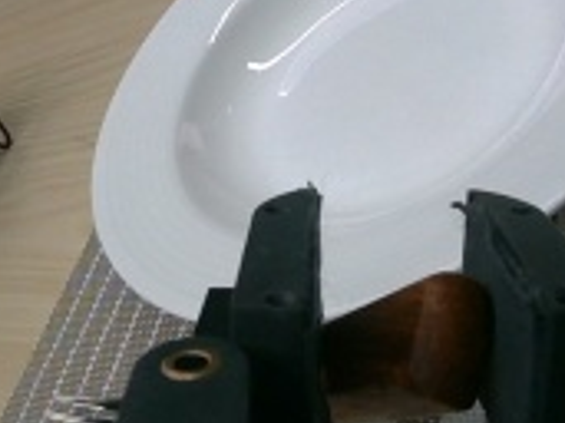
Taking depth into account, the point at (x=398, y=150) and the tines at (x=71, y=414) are 14.1 cm apart.
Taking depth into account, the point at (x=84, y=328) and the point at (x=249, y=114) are 10.1 cm apart.
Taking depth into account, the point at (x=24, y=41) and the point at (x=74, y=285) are 26.3 cm apart.
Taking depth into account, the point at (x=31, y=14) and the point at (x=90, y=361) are 34.1 cm apart.
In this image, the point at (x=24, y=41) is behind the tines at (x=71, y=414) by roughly 24.5 cm.
